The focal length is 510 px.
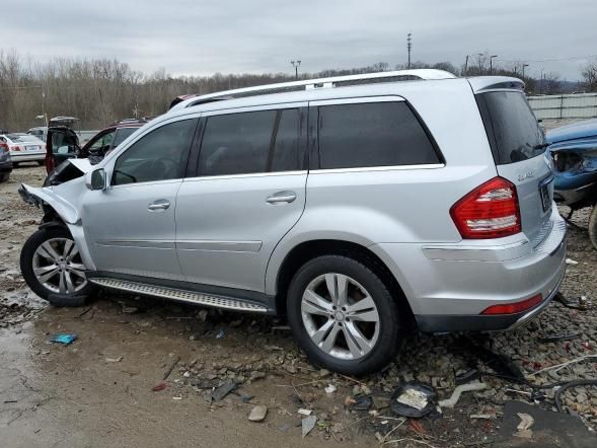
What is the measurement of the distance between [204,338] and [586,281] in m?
3.60

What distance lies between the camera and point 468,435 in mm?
2731

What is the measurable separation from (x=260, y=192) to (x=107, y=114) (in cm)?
7007

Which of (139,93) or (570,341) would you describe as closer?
(570,341)

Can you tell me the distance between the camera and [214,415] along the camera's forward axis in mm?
3067

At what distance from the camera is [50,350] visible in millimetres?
4059

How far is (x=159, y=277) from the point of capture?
4.12 metres

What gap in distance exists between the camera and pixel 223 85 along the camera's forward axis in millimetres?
79291

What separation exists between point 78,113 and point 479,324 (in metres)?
73.3

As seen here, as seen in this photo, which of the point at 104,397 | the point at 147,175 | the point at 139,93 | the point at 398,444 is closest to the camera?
the point at 398,444

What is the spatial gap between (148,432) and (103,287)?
2.01 m

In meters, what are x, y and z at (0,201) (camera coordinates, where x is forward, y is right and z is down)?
(12.12, -7.10, -0.54)

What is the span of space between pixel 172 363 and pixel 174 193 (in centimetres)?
126

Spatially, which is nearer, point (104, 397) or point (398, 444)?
point (398, 444)

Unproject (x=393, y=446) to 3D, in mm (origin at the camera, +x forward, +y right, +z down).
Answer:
(2694, 507, 1184)

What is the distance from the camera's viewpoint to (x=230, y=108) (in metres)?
3.71

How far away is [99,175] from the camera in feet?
14.4

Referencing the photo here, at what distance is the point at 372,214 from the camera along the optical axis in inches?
115

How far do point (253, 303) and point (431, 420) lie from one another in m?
1.37

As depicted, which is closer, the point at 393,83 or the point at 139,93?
the point at 393,83

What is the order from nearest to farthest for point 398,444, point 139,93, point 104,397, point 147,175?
point 398,444, point 104,397, point 147,175, point 139,93

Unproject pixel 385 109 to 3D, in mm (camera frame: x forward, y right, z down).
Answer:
(3018, 519, -679)

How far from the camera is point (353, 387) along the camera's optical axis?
3.24 m
